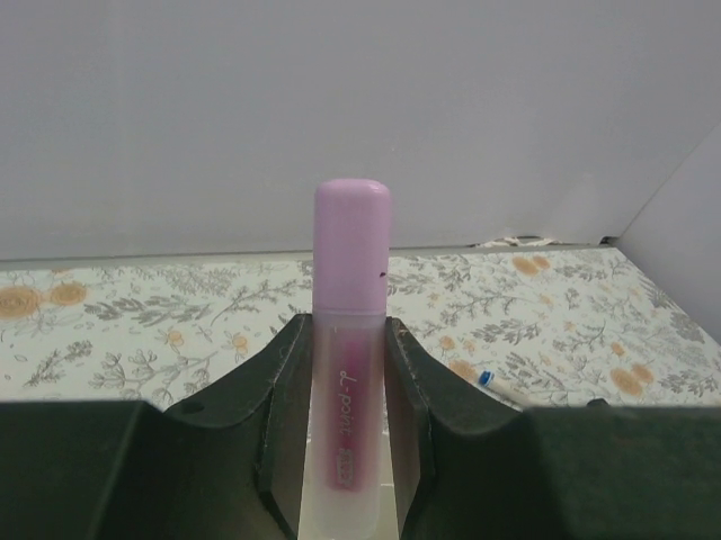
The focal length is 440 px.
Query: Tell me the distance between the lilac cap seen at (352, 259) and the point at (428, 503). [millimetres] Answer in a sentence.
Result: The vector from the lilac cap seen at (352, 259) to the point at (428, 503) has a length of 82 millimetres.
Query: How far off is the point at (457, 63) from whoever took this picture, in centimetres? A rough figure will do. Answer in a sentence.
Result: The point at (457, 63) lies at roughly 46 centimetres from the camera.
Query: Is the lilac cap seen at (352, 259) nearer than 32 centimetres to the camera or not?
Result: Yes.
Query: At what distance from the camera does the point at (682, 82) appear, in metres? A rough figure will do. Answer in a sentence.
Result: The point at (682, 82) has a depth from the camera of 0.59 metres.
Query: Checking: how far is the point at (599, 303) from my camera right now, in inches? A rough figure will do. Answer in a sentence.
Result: From the viewpoint of this photo, the point at (599, 303) is 25 inches away.
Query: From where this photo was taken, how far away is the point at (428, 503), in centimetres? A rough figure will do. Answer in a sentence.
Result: The point at (428, 503) has a depth from the camera of 7 centimetres.
